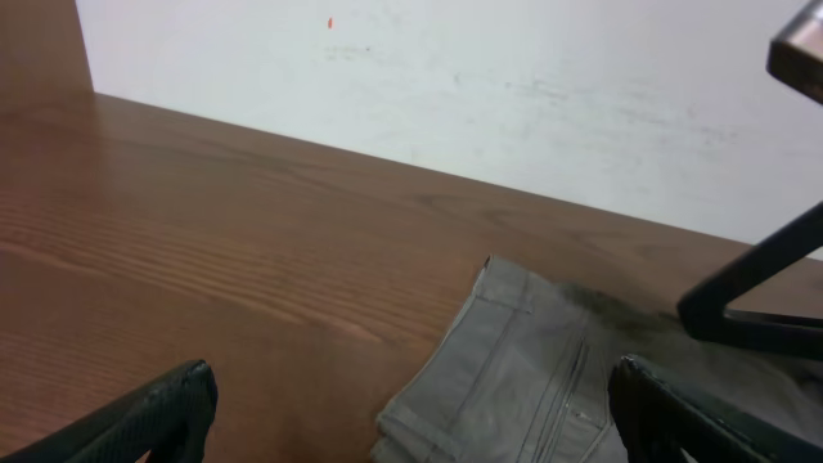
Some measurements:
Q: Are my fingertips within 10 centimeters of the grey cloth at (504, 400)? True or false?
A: false
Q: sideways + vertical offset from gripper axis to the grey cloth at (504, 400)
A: right by 6.5 centimeters, down by 16.5 centimeters
